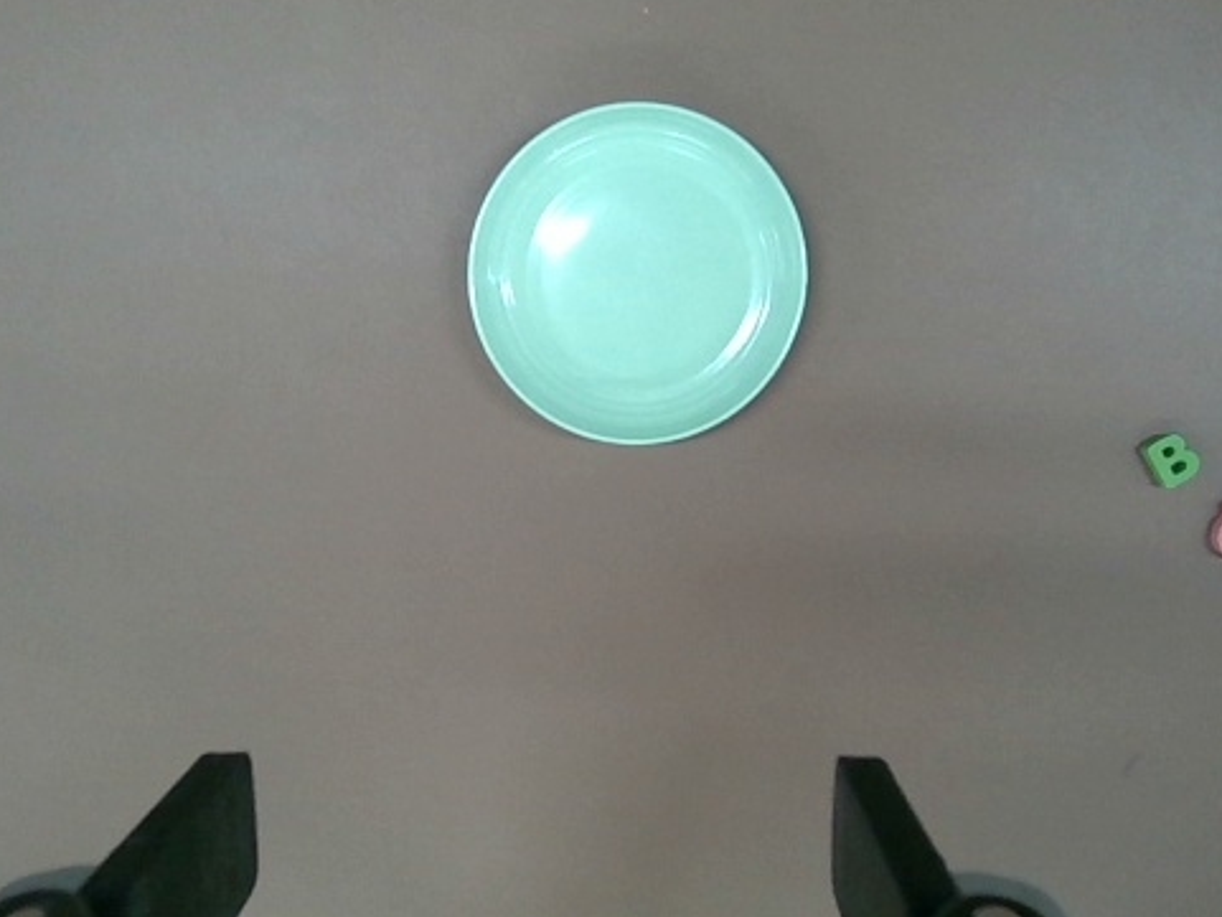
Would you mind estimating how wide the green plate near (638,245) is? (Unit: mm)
200
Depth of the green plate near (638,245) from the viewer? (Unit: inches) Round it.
24
